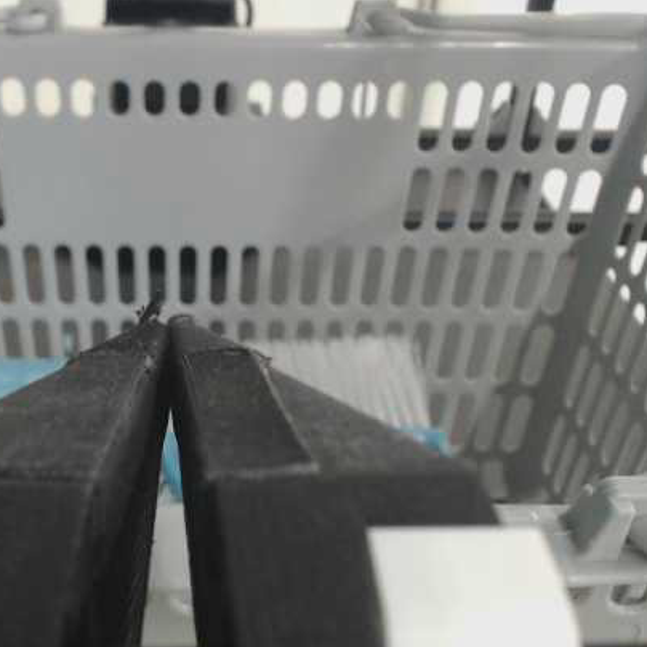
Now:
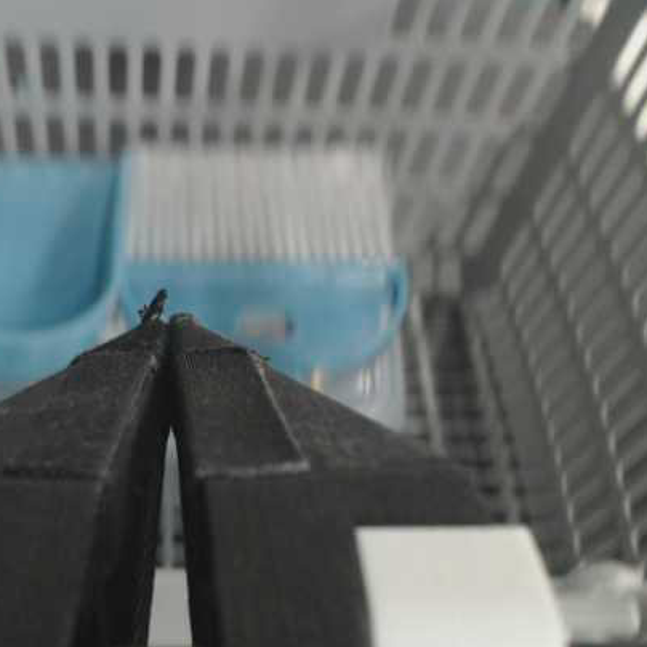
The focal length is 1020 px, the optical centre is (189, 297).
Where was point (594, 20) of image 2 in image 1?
[591, 200]
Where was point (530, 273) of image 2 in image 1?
[571, 451]
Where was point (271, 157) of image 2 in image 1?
[304, 346]
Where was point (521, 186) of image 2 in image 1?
[549, 372]
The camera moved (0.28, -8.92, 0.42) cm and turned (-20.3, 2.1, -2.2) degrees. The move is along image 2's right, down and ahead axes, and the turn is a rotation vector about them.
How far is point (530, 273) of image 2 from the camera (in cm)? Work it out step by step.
Same point in image 1: (571, 451)
Lens distortion: small
Corrected for the turn = (571, 451) rotated by (20.3, -2.1, 2.2) degrees = (532, 100)
Parallax in y = 100 - 273 = -173 px
Pixels from centre = 100 - 297 = -197 px
Depth = (focal length · move down - pixels from centre · move ahead) / parallax = (1020 · (-8.92) - (-197) · 0.42) / (-173) = (-9098.4 - (-82.74)) / (-173) = -9015.66 / (-173) = 52.1 cm
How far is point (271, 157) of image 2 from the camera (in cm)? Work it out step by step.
Same point in image 1: (304, 346)
Lens distortion: small
Corrected for the turn = (304, 346) rotated by (20.3, -2.1, 2.2) degrees = (276, -21)
Parallax in y = -21 - 157 = -178 px
Pixels from centre = -21 - 297 = -318 px
Depth = (focal length · move down - pixels from centre · move ahead) / parallax = (1020 · (-8.92) - (-318) · 0.42) / (-178) = (-9098.4 - (-133.56)) / (-178) = -8964.84 / (-178) = 50.4 cm
